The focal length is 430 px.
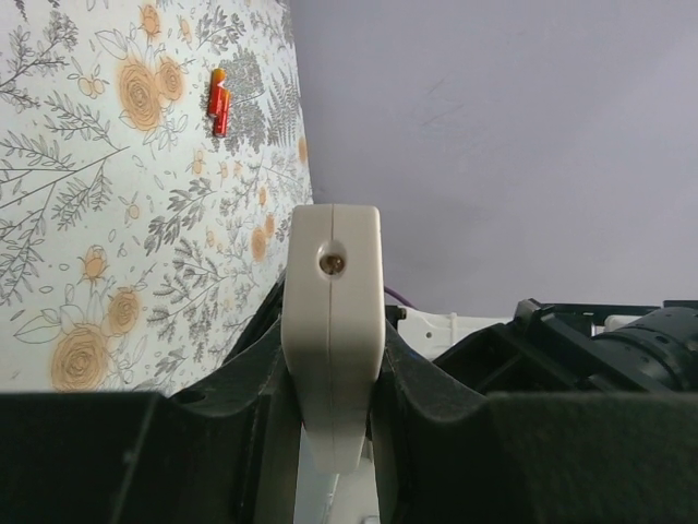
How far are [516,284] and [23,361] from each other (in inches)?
28.09

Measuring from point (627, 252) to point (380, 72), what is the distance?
48.9 cm

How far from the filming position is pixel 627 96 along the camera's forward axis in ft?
1.918

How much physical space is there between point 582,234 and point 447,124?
28.4cm

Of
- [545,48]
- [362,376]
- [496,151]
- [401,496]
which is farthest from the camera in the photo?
[496,151]

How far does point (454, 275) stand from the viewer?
76.1 centimetres

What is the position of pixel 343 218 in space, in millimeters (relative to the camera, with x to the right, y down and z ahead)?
(1, -10, 90)

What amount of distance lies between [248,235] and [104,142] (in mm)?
209

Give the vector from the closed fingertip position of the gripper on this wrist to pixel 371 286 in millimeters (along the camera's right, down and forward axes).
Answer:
(7, -14, -68)

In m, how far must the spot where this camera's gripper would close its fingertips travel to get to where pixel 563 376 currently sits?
0.114

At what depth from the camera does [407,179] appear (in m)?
0.698

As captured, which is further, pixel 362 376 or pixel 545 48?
pixel 545 48

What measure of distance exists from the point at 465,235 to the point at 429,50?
29.3 cm

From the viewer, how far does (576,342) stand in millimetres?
195

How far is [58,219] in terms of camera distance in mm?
220

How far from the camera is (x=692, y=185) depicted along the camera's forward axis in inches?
24.50

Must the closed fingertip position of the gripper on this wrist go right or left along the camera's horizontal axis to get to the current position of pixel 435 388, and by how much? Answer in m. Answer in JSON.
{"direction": "right", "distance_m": 0.019}

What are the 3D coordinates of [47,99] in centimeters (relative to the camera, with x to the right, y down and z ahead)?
(-14.7, -8.3, 21.2)

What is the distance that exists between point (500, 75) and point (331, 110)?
25.2 cm

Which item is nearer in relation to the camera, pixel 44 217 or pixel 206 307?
pixel 44 217

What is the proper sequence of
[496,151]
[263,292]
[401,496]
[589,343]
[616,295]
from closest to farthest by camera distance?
[401,496] < [589,343] < [263,292] < [496,151] < [616,295]

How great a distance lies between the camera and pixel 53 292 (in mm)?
217

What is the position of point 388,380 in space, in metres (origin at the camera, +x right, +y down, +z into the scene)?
(0.010, 0.023, 0.086)

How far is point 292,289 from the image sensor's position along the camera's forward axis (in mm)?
81

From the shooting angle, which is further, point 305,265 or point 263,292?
point 263,292

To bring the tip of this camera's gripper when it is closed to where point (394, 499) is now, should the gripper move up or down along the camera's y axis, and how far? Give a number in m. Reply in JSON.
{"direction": "down", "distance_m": 0.022}

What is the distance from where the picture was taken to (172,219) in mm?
318
